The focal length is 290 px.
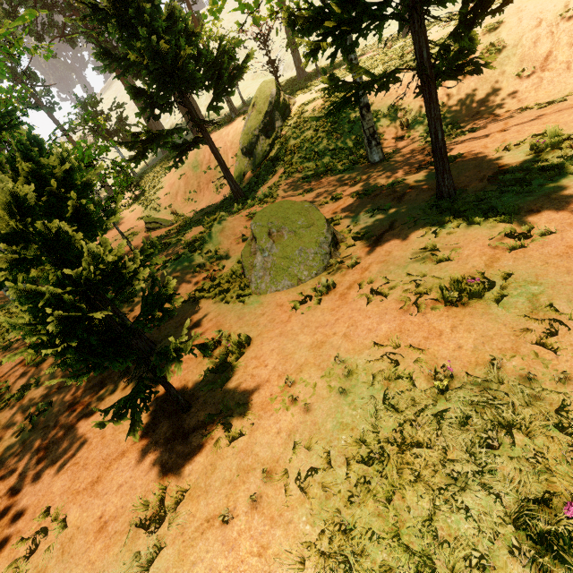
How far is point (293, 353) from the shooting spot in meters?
4.71

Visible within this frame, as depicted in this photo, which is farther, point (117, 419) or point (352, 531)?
point (117, 419)

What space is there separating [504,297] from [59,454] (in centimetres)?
767

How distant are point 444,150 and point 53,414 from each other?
34.4 ft

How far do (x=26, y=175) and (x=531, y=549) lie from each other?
7.16 metres

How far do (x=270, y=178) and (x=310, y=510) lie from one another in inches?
635

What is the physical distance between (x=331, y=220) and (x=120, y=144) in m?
12.1

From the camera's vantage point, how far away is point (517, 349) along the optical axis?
3.24 meters

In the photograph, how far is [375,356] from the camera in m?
3.98

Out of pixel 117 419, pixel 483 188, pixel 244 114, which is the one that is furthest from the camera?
pixel 244 114

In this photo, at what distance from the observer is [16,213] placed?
9.42 feet

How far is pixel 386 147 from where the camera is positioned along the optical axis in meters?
13.0

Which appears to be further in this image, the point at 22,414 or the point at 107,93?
the point at 107,93

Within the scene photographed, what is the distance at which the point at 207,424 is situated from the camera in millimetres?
4180

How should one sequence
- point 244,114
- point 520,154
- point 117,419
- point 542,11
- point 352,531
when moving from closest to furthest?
point 352,531 → point 117,419 → point 520,154 → point 542,11 → point 244,114

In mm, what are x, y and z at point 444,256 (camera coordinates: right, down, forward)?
(2810, -533, 5094)

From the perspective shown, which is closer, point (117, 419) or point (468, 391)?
point (468, 391)

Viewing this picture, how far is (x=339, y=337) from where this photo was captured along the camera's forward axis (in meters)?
4.59

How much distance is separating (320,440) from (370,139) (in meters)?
11.7

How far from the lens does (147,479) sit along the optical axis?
3814mm

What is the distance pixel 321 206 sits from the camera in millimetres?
10188

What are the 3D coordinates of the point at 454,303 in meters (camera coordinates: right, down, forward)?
(2.44, 0.24, 4.17)

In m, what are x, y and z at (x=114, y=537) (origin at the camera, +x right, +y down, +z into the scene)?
(-2.01, 2.93, 3.34)
